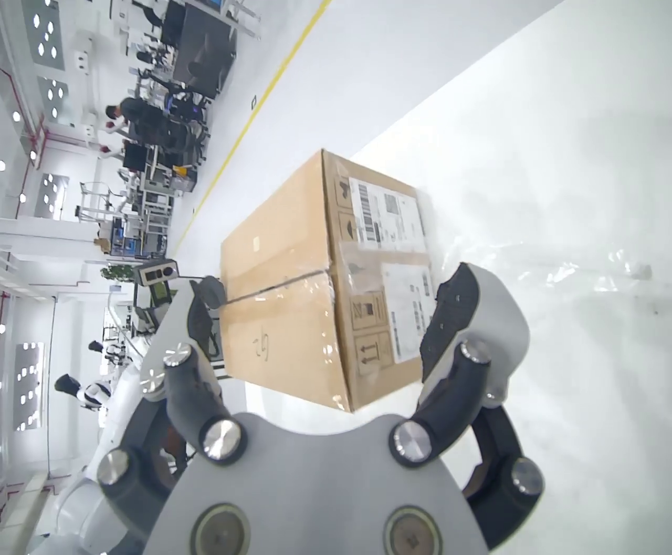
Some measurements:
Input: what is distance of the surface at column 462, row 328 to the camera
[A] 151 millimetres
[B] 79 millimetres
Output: [B] 79 millimetres
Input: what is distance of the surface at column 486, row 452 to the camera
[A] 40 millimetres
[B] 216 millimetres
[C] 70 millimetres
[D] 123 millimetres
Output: [C] 70 millimetres
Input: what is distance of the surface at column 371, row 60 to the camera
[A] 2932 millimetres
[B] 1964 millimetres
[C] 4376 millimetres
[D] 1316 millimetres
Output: [D] 1316 millimetres
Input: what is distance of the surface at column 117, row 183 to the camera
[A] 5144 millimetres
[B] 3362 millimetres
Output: [A] 5144 millimetres
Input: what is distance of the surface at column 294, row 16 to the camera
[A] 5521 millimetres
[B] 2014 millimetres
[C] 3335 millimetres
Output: [B] 2014 millimetres
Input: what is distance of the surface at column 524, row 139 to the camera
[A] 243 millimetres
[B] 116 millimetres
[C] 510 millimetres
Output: [A] 243 millimetres
